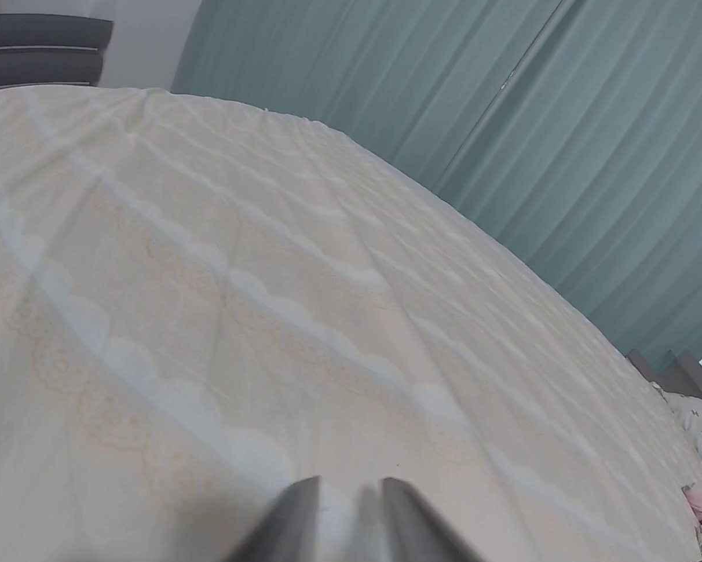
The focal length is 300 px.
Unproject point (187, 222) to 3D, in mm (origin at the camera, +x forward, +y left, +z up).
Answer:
(174, 101, 39)

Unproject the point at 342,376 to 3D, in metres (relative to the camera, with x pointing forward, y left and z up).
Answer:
(0.133, 0.004, -0.043)

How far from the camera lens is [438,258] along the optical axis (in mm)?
373

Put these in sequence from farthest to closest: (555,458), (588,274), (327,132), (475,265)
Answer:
(588,274), (327,132), (475,265), (555,458)

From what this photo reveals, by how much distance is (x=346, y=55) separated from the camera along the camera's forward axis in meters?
1.23

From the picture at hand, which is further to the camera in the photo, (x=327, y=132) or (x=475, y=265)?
(x=327, y=132)

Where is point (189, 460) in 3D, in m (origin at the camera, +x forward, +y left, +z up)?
(0.073, 0.049, -0.052)

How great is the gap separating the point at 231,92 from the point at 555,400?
1922mm

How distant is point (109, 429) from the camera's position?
0.07m

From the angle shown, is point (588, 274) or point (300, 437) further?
point (588, 274)

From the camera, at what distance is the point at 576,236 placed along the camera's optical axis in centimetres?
112.3

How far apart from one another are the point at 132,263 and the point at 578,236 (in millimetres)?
1478

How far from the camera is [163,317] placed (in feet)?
0.36

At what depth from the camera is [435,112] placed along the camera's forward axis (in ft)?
3.89

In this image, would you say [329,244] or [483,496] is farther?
[329,244]

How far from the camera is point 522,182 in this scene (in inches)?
45.05

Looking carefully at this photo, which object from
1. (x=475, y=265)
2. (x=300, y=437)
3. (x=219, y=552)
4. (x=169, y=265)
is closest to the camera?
(x=219, y=552)

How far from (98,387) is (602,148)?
1528 mm

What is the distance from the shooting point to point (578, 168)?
103.6 centimetres

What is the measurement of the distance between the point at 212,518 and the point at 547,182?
1426 millimetres

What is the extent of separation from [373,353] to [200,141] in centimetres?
30.1

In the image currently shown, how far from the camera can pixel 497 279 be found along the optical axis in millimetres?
471

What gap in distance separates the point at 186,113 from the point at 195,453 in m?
0.44
